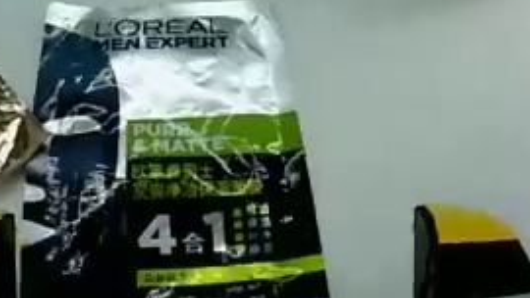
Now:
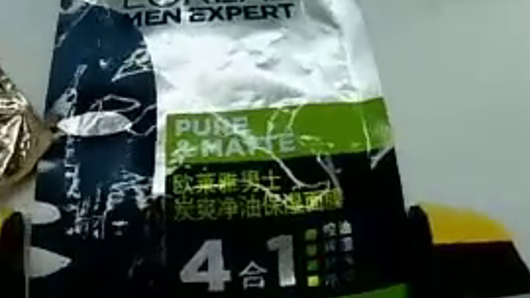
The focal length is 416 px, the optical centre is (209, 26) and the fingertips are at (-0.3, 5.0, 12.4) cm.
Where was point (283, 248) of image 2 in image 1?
[216, 222]
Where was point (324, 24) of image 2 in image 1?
[252, 53]
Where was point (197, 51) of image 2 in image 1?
[151, 71]
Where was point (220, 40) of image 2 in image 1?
[170, 63]
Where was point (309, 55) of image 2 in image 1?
[238, 77]
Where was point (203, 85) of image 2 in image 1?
[155, 97]
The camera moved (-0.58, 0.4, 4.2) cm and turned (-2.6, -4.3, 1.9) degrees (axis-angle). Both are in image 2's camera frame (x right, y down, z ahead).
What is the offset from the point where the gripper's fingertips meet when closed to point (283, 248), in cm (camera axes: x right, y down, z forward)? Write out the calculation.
Same point in image 1: (216, 222)
Lens distortion: too large to triangulate
Depth ≈ 10.8 cm
Right of the camera ≈ 2.2 cm
Down from the camera ≈ 6.5 cm
Offset = (right, down, depth) − fingertips = (2.2, 6.5, 10.8) − (-0.3, 5.0, 12.4) = (2.5, 1.5, -1.6) cm
Would closing now pinch that exact spot? maybe
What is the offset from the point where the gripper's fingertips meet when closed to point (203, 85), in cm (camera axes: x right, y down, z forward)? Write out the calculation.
Same point in image 1: (155, 97)
Lens distortion: too large to triangulate
Depth ≈ 13.9 cm
Right of the camera = (x − centre x) × depth ÷ focal length = (203 − 209) × 13.9 ÷ 416 = -0.2 cm
Down from the camera = (y − centre y) × depth ÷ focal length = (85 − 26) × 13.9 ÷ 416 = 2.0 cm
Offset = (right, down, depth) − fingertips = (-0.2, 2.0, 13.9) − (-0.3, 5.0, 12.4) = (0.1, -3.0, 1.5) cm
Would closing now pinch that exact spot? no
